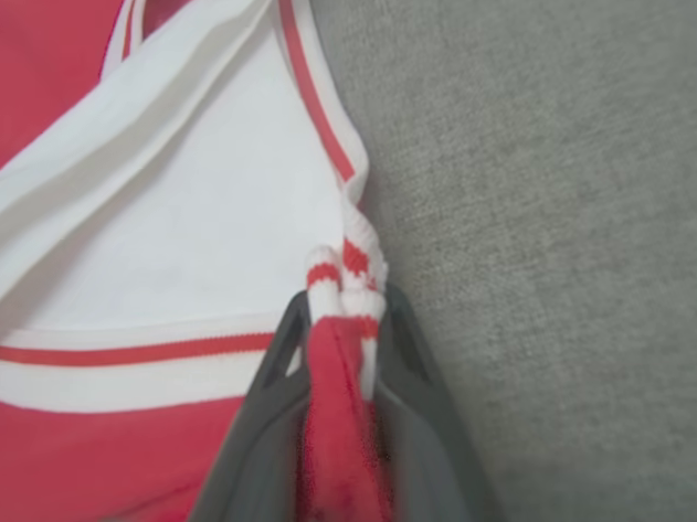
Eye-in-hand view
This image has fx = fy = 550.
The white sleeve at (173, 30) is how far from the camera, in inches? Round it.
5 inches
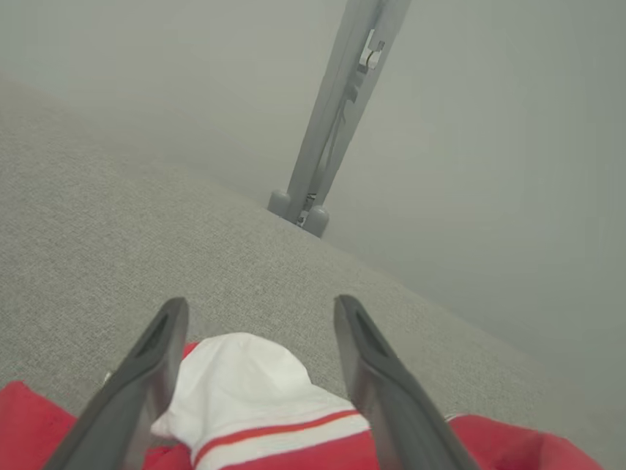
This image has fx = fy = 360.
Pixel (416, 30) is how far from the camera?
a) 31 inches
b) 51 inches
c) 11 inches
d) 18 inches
d
